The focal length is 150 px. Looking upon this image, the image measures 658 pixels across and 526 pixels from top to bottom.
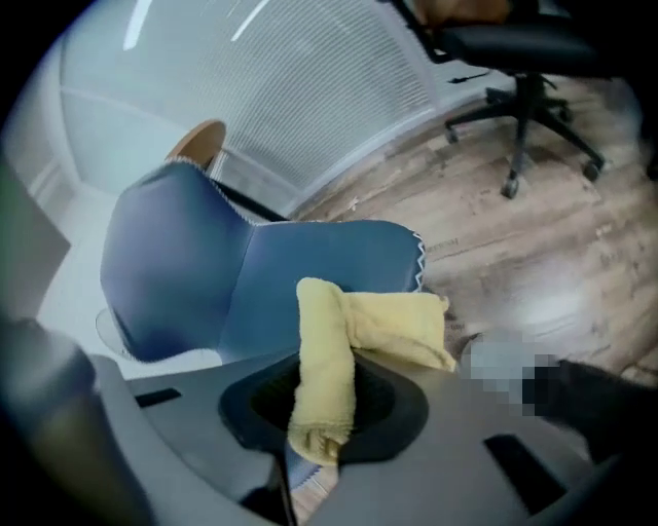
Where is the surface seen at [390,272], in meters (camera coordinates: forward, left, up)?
(0.108, -0.044, -0.002)

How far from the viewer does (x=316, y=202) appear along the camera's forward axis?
1048 mm

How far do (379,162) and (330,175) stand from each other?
36.6 cm

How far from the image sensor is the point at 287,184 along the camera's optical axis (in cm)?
104.4

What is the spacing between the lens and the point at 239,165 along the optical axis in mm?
861

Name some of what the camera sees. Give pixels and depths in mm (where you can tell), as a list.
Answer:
- cloth (334,349)
- seat (308,267): 172 mm

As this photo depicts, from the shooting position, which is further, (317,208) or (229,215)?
(317,208)

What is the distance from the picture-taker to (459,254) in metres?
0.387

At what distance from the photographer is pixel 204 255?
0.291 meters

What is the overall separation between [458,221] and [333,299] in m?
0.537

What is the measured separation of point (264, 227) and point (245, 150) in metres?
0.881

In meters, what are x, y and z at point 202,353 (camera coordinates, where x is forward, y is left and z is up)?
(0.317, 0.340, -0.226)

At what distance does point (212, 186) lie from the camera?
0.851 feet

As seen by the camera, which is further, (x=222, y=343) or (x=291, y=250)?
(x=222, y=343)

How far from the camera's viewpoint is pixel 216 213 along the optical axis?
0.286 meters

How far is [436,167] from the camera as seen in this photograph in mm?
486

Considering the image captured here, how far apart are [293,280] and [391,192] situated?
64.7 centimetres

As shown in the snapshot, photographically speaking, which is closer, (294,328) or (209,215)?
(294,328)
